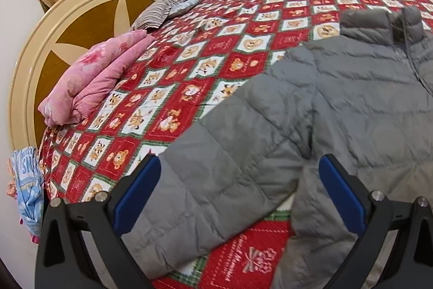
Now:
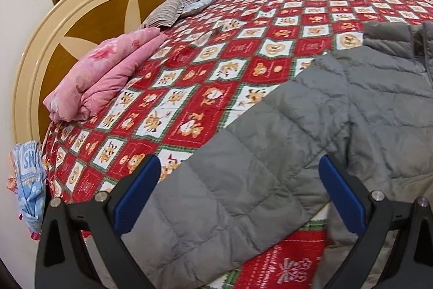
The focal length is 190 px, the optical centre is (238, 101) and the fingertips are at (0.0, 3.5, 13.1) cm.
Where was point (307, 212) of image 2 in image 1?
[271, 202]
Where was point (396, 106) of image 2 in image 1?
[368, 93]
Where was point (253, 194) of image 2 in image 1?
[218, 183]
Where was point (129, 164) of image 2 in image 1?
[114, 160]
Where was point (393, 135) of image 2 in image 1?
[362, 123]
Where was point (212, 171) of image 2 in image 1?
[184, 162]
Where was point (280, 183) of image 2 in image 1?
[242, 172]
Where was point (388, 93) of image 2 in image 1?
[361, 80]
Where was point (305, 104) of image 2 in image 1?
[271, 95]
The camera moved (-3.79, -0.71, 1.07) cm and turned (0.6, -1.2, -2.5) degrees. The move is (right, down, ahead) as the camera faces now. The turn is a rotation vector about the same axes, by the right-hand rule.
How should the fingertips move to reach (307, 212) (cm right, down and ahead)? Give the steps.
Match in image 1: (271, 202)
Lens distortion: too large to triangulate
Depth by eye ≈ 15.7 cm
Right of the camera ≈ 7.0 cm
Down from the camera ≈ 11.2 cm
Offset = (right, down, depth) - fingertips = (7.0, 11.2, 15.7) - (0.0, 3.5, 13.1) = (7.0, 7.7, 2.6) cm
Is that point where the fingertips would close? no
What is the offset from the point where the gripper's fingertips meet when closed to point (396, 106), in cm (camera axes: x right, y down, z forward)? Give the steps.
Match in image 1: (368, 93)
Lens distortion: too large to triangulate
Depth by eye ≈ 18.2 cm
Right of the camera ≈ 20.5 cm
Down from the camera ≈ 0.7 cm
Offset = (right, down, depth) - fingertips = (20.5, 0.7, 18.2) - (0.0, 3.5, 13.1) = (20.5, -2.8, 5.1) cm
Is that point where the fingertips would close? no
